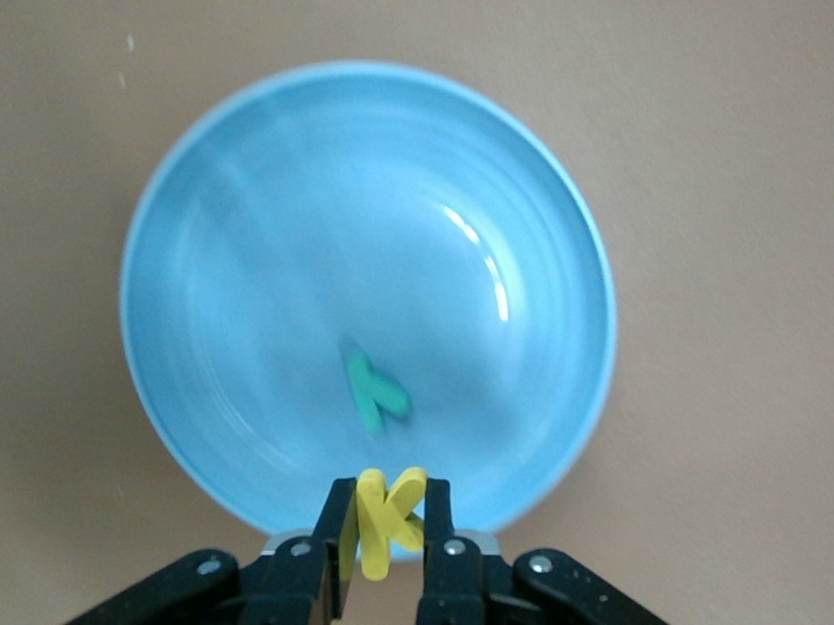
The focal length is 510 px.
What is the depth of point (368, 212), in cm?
20.8
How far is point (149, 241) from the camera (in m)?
0.203
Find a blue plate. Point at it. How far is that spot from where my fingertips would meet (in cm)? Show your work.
Where the fingertips would meet: pixel (389, 509), depth ≈ 16.4 cm
Blue plate: pixel (261, 235), depth ≈ 21.3 cm
Ahead = object depth − fingertip depth = 21.3 − 16.4 = 4.9 cm
Right of the fingertips ≈ -5.7 cm
Down from the fingertips ≈ -9.7 cm
Distance = √(ahead² + right² + down²) = √(4.9² + (-5.7)² + (-9.7)²) = 12.3 cm
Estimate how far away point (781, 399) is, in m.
0.214
